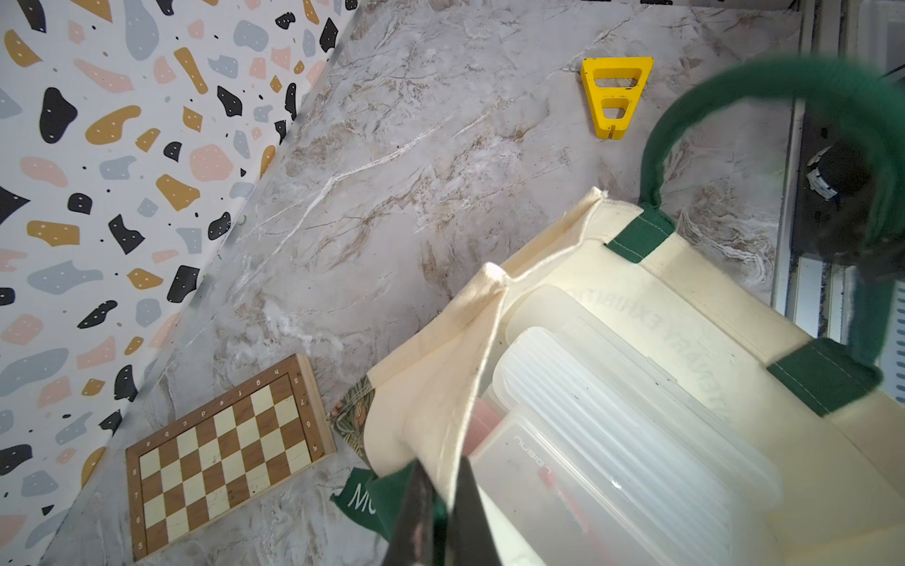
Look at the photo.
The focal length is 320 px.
Q: Toward which side of the frame must the wooden chessboard at pixel (225, 455) be moved to get to the cream canvas bag at pixel (661, 274)? Say left or right.
A: right
Q: Based on the image, is the wooden chessboard at pixel (225, 455) more than 6 cm across?
A: yep
Q: Is the cream canvas bag at pixel (661, 274) at a larger or smaller distance from the camera than the wooden chessboard at pixel (225, 455)? Say farther or closer.
A: closer
Q: Looking at the picture, is the wooden chessboard at pixel (225, 455) down or up from the cream canvas bag at pixel (661, 274)? Just say which.
A: down
